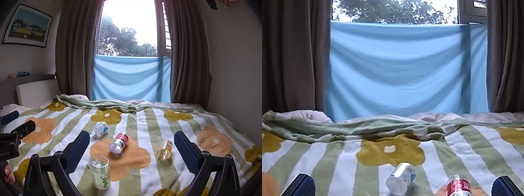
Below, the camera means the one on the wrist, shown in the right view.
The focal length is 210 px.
[request] I'm about to grab the blue-and-white cup located at 401,177. How wide is it in centimetres? Write numbers in words.
[reply] Six centimetres.
[request] Compute the depth of the blue-and-white cup located at 401,177 in camera coordinates. Use centimetres. Write numbers in words.
[reply] Fifty-five centimetres.
